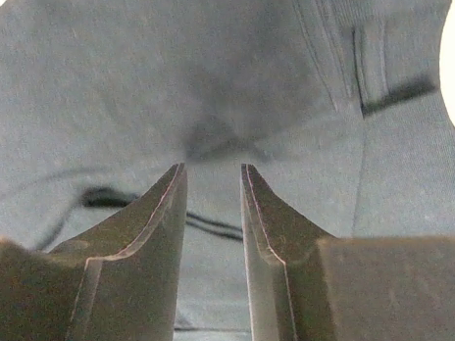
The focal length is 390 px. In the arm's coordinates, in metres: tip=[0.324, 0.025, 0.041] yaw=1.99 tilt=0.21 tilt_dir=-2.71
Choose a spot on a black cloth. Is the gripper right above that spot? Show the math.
Black cloth: pixel (220, 27)
Where the gripper would land: (214, 133)
Offset right in the image ≈ 0.004 m
Offset up in the image ≈ 0.049 m
Image right, in the arm's axes = (cos(yaw), sin(yaw)) = (cos(1.99), sin(1.99)) = (-0.407, 0.913)
Image up, in the arm's axes = (-sin(yaw), cos(yaw)) = (-0.913, -0.407)
Move = offset right × image right + offset up × image up = 0.004 × (-0.407, 0.913) + 0.049 × (-0.913, -0.407) = (-0.046, -0.016) m
Target = tip + move = (0.324, 0.025) + (-0.046, -0.016) = (0.278, 0.009) m
Distance to move = √((-0.046)² + (-0.016)²) = 0.049 m
Lined up (within 0.02 m)? 0.049 ≥ 0.02, so no
